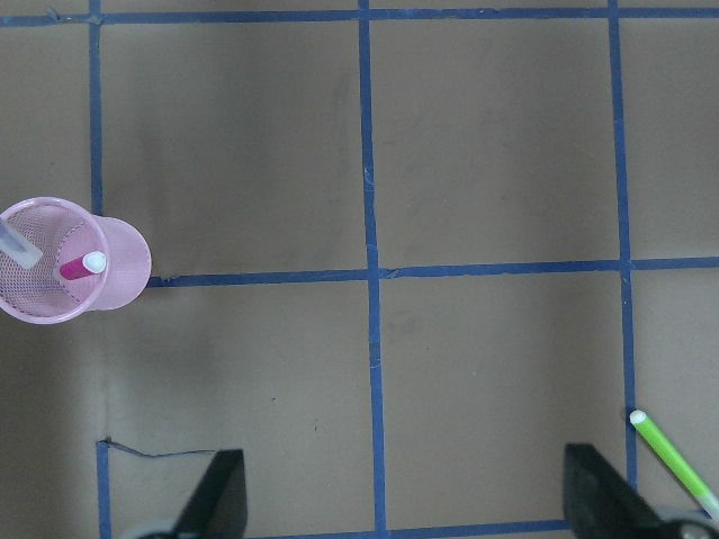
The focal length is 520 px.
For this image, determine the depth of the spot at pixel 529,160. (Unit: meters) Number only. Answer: 0.488
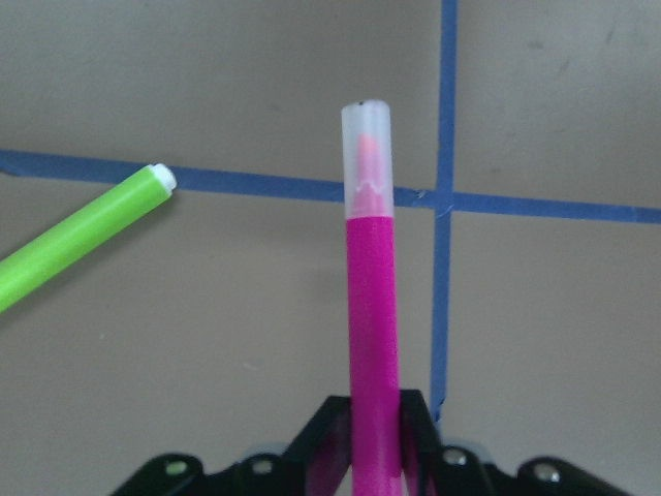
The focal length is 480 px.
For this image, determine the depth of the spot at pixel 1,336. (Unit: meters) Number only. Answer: 0.187
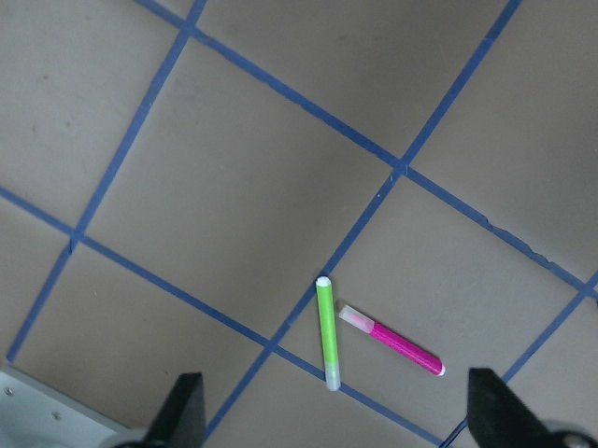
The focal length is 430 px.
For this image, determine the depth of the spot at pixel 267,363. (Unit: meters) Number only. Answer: 0.485
